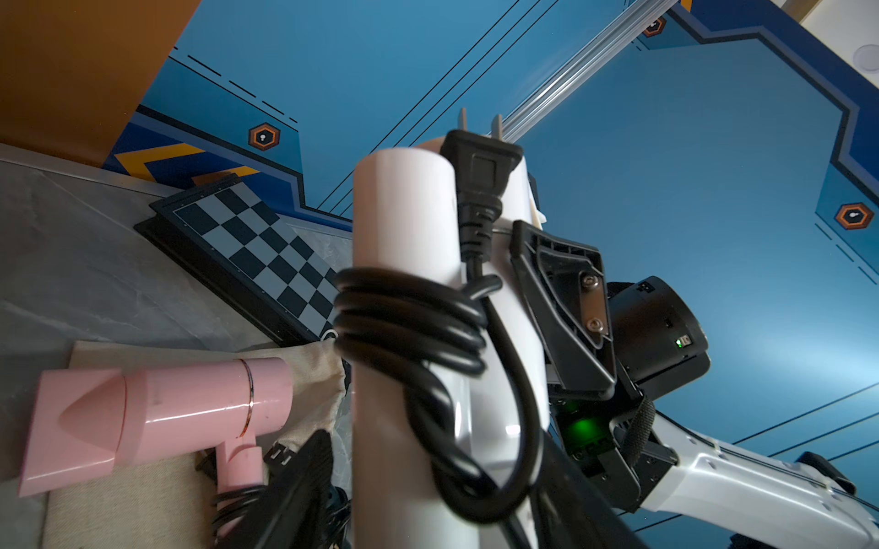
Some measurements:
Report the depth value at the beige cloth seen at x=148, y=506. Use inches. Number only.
9.0
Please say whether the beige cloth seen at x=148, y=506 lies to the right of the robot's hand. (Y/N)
N
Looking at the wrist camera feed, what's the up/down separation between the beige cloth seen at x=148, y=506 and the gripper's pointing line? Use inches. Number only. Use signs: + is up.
-6.4
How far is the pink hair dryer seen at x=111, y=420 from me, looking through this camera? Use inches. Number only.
8.1
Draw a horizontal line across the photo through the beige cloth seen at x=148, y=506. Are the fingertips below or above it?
above
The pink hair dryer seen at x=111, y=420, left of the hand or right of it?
left
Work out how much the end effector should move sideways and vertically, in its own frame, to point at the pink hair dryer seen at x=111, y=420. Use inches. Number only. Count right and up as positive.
-8.4, -3.5
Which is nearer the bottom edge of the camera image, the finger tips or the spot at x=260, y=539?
the spot at x=260, y=539
